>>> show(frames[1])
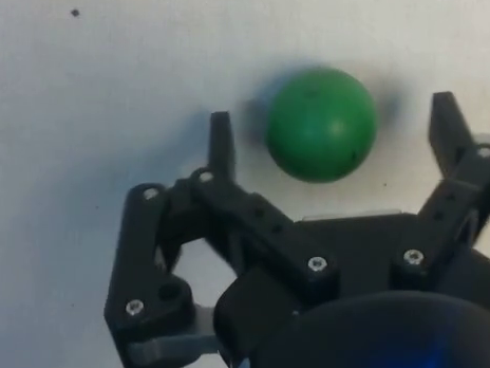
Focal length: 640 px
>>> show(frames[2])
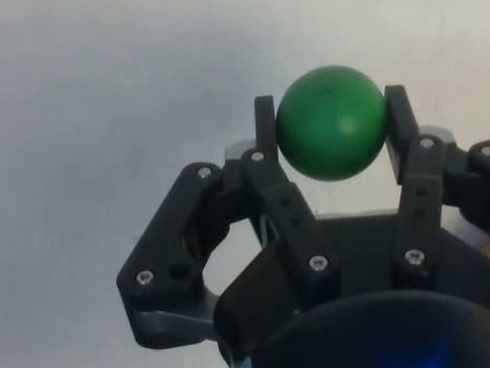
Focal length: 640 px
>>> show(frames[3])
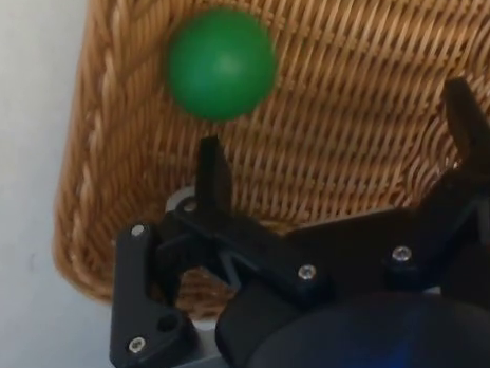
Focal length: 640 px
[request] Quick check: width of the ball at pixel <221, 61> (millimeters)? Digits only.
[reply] 48
